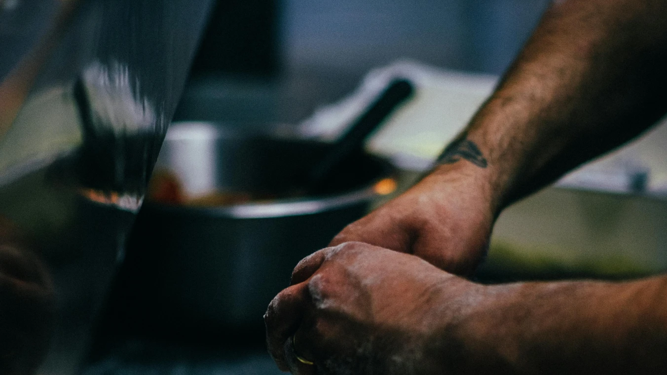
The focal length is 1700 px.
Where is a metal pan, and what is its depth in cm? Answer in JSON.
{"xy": [234, 237], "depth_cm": 124.6}
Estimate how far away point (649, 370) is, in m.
0.856
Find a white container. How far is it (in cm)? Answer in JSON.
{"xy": [615, 207], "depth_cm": 142.1}
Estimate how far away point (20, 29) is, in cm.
81.5
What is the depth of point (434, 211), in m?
1.066
